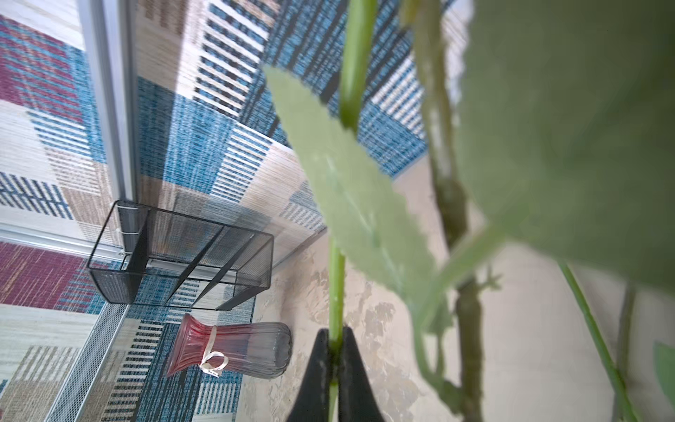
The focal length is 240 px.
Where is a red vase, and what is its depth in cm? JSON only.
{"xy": [251, 347], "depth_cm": 46.8}
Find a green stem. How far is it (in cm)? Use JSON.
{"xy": [615, 378], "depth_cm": 15.0}
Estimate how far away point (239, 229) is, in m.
0.536
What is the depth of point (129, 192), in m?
0.420
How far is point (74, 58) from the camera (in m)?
0.280
